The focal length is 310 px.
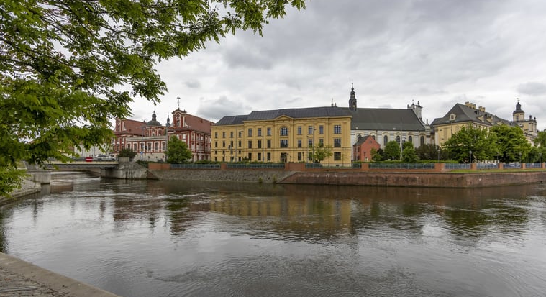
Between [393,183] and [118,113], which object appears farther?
[393,183]

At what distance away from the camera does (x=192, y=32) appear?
646 centimetres

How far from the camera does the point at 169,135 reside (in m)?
77.1

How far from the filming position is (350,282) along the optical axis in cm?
954

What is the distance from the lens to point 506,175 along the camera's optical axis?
1780 inches

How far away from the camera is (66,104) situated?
161 inches

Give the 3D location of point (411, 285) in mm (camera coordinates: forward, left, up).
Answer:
(9337, -4250, -4198)

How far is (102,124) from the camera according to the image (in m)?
5.44

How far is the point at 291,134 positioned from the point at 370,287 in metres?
57.6

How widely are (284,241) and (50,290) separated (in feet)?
29.4

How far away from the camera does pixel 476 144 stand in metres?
49.5

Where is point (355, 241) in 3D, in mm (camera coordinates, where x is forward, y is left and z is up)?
(13995, -3778, -4293)

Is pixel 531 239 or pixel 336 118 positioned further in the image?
pixel 336 118

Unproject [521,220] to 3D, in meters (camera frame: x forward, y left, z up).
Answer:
(19.02, -15.80, -4.57)

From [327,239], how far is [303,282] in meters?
5.25

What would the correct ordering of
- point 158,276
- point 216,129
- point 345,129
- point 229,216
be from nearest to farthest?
point 158,276 < point 229,216 < point 345,129 < point 216,129

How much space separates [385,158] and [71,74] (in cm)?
6908

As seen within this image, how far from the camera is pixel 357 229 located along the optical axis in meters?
16.4

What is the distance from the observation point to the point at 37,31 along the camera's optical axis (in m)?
4.71

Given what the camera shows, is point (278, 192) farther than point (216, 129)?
No

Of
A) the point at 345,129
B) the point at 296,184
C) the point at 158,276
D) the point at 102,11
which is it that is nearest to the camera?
the point at 102,11

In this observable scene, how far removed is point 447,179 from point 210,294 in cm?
3939

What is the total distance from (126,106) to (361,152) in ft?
239
